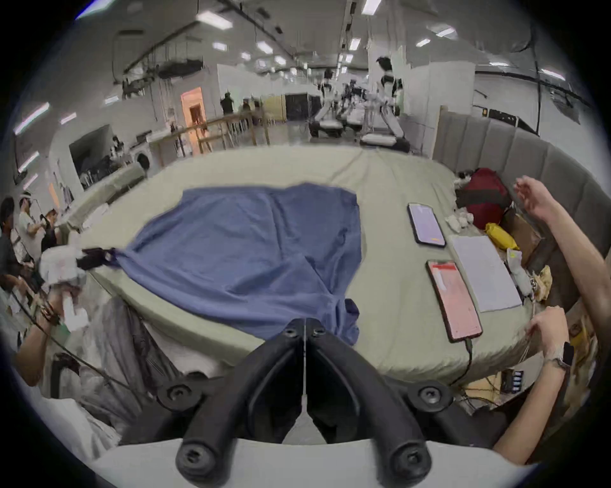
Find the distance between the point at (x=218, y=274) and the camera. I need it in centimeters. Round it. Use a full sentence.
Looking through the camera, the point at (x=218, y=274) is about 30 cm away.
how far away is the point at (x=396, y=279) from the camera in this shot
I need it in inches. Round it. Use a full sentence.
The point at (x=396, y=279) is at a depth of 11 in.
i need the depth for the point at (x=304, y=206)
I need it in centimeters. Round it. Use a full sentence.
The distance between the lens and the point at (x=304, y=206) is 42 cm.
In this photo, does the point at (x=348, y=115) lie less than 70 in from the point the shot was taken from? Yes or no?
no
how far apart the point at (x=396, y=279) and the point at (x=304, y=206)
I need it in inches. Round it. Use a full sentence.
The Euclidean distance from the point at (x=396, y=279) to the point at (x=304, y=206) measures 10 in.
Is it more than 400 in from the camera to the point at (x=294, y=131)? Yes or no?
no
